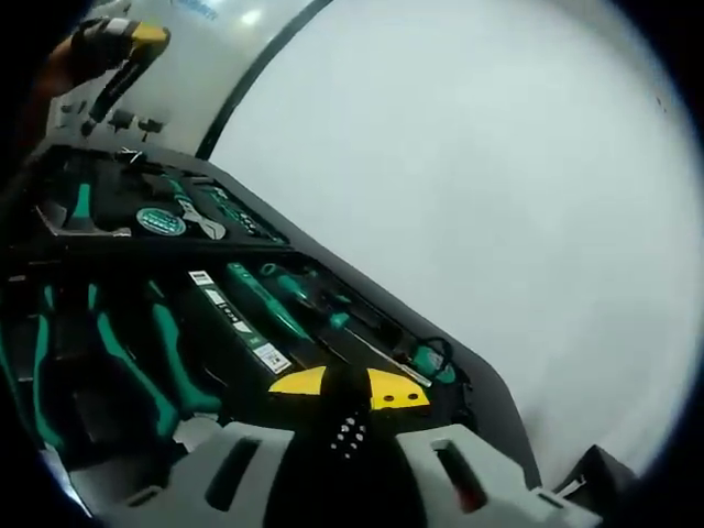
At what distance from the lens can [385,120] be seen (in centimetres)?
50.9

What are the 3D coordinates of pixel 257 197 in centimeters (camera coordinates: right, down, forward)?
(-27.6, -20.0, 64.6)

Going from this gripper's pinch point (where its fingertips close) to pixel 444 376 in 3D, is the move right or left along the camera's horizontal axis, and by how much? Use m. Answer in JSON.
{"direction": "right", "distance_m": 0.088}

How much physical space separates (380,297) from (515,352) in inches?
14.47

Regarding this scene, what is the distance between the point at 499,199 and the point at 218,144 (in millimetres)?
981

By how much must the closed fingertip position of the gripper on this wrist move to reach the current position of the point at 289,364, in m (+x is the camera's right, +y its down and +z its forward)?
(-0.048, 0.007, 0.003)

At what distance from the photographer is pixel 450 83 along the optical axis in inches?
17.13

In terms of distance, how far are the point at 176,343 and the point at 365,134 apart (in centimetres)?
59.0

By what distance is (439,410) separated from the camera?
0.155m

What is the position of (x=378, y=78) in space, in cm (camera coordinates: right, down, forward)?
(8.4, -52.7, 50.5)

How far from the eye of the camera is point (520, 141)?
385mm

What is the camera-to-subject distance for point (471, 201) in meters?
0.448

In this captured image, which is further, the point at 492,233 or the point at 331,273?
the point at 492,233

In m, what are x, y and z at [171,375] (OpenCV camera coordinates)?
(-0.080, 0.051, 0.073)

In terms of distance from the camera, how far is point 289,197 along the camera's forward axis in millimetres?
619

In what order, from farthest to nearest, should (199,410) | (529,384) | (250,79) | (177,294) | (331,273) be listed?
1. (250,79)
2. (529,384)
3. (331,273)
4. (177,294)
5. (199,410)

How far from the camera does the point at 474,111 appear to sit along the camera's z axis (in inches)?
16.63

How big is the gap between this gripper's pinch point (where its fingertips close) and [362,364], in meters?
0.047

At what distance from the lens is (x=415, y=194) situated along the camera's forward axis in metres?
0.495

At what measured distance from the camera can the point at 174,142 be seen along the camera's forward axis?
630mm

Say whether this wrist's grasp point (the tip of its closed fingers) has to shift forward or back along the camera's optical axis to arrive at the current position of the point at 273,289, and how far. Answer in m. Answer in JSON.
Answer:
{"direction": "forward", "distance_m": 0.070}

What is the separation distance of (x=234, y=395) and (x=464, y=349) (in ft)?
1.546

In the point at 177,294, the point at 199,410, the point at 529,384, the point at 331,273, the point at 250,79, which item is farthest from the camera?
the point at 250,79

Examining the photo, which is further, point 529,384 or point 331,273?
point 529,384

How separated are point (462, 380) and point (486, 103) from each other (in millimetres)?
608

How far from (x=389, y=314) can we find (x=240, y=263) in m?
0.210

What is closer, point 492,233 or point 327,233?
point 492,233
